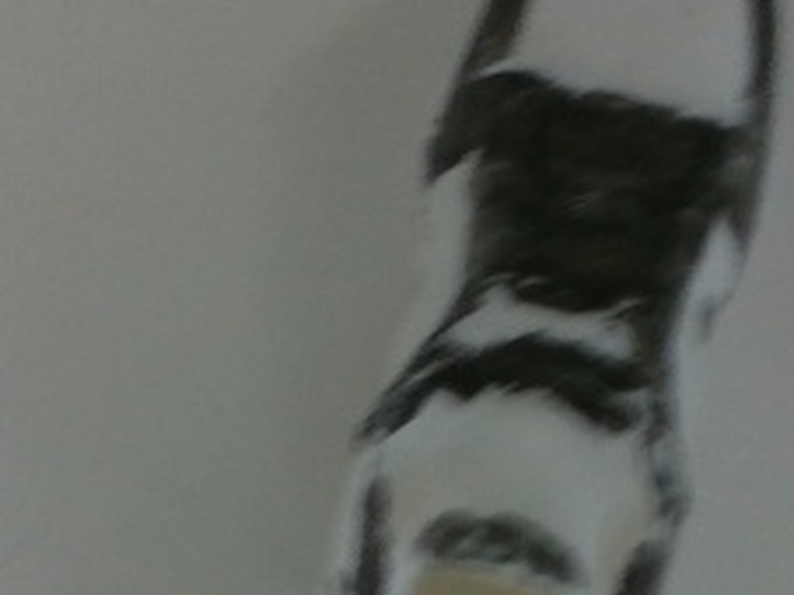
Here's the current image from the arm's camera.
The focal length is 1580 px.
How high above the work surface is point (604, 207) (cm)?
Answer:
4.7
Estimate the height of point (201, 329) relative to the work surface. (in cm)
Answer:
0.0
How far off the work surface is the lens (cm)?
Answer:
27.1
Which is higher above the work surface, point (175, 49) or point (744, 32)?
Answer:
point (744, 32)
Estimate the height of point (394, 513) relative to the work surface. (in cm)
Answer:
5.8
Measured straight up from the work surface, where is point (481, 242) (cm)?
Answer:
4.6
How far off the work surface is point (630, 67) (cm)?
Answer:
4.5
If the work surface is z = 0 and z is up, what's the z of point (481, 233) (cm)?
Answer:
4.6
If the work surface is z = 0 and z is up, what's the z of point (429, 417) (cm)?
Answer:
5.7
